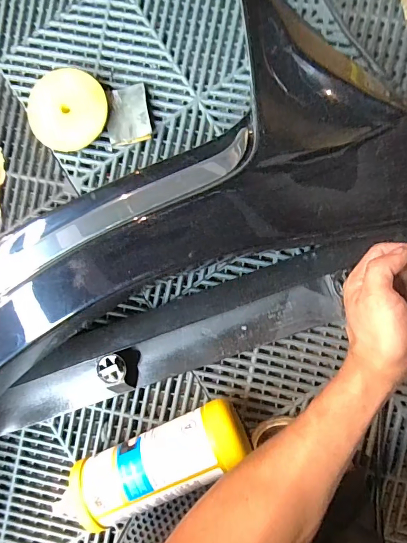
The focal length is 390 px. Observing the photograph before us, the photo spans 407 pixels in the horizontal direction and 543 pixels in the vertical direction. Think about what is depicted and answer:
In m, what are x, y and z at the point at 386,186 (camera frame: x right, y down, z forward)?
(0.173, -0.080, 0.372)

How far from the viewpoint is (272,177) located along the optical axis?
0.371 m

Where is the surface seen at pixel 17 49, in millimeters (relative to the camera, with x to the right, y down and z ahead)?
(-249, -297, 530)

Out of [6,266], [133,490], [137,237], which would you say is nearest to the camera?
[137,237]

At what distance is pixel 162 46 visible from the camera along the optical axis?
0.519 m

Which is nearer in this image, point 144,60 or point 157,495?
point 157,495

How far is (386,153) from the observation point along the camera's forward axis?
372mm

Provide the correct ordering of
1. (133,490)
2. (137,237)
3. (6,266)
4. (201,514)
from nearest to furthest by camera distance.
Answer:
(201,514) < (137,237) < (133,490) < (6,266)

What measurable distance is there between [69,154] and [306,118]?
30.9 centimetres

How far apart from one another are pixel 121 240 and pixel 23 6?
1.307ft

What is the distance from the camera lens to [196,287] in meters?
0.502

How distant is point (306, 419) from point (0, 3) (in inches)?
24.94

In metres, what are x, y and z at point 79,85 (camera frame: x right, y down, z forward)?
(-0.156, -0.233, 0.497)

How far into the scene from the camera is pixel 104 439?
0.501 meters

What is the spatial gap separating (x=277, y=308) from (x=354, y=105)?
0.237m

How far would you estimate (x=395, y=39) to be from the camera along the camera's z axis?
50.1 cm

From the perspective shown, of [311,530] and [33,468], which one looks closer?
[311,530]

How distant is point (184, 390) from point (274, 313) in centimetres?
15.4

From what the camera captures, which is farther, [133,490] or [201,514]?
[133,490]

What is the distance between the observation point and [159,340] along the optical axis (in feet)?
1.628

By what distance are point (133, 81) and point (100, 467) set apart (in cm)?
48.3

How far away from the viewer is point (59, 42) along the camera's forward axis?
52.8 cm

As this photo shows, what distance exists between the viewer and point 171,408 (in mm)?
498
